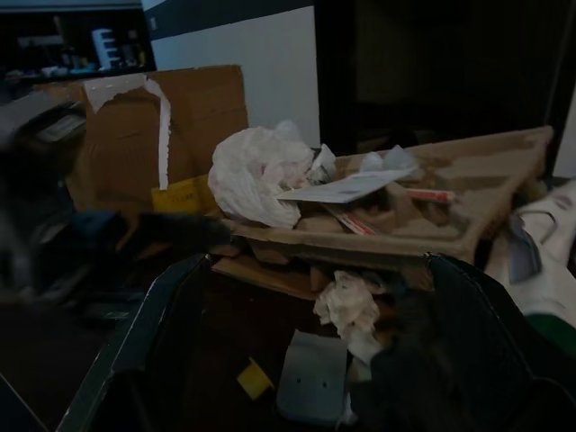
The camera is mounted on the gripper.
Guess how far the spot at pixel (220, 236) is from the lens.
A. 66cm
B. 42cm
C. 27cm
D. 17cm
C.

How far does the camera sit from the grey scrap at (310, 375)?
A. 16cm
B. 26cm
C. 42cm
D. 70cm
B.

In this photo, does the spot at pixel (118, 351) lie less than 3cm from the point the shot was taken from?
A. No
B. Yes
A.

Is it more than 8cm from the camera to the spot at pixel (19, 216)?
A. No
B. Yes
B.

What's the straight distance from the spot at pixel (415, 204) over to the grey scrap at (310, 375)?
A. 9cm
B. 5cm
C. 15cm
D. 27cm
C.

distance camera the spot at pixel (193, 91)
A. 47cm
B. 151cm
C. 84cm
A.

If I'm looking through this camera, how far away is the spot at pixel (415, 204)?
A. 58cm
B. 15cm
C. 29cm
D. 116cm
C.

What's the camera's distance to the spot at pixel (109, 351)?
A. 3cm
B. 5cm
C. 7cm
C.

